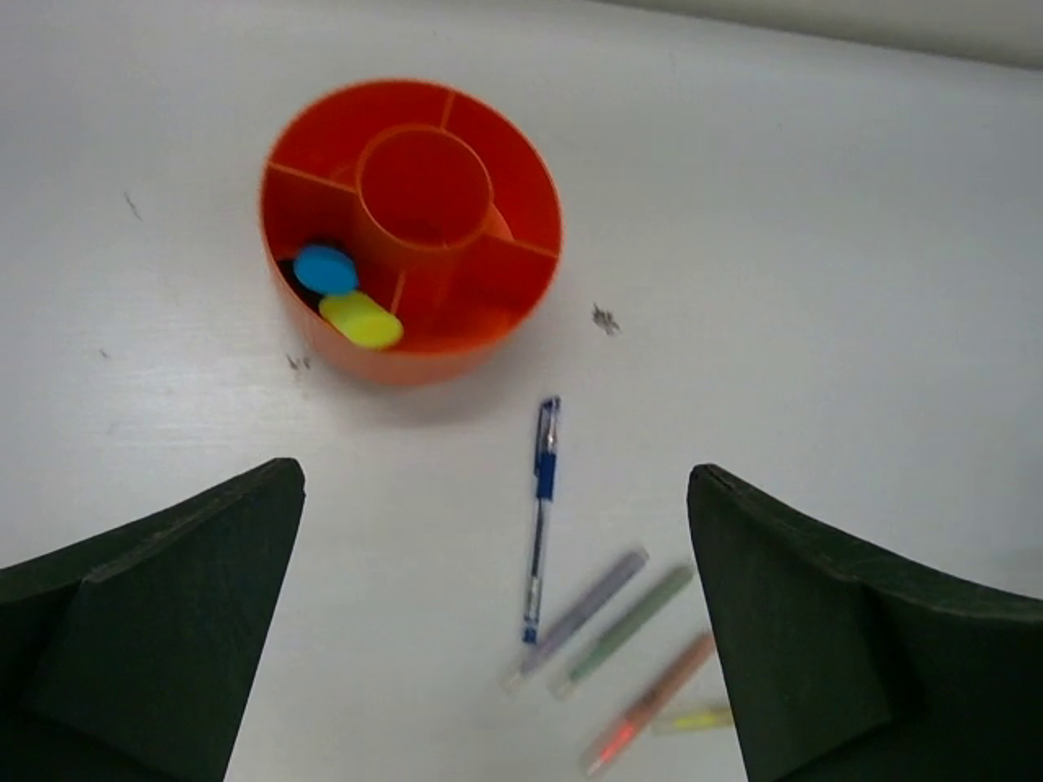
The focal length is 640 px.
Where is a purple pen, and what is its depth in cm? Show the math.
Location: (624, 569)
Edges: (506, 687), (643, 550)
Size in pixels = √((643 - 506)² + (687 - 550)²) = 194 px
Physical size ≈ 11.7 cm
Depth = focal length × physical size / size in pixels = 640 × 11.7 / 194 = 38.6 cm
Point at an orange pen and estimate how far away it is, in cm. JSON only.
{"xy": [693, 658], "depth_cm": 39.5}
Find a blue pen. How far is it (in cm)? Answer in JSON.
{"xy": [551, 406], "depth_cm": 40.6}
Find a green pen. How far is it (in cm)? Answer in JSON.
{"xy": [678, 577], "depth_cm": 40.3}
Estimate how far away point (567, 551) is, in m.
0.39
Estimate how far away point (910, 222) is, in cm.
52.9
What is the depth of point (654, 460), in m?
0.42
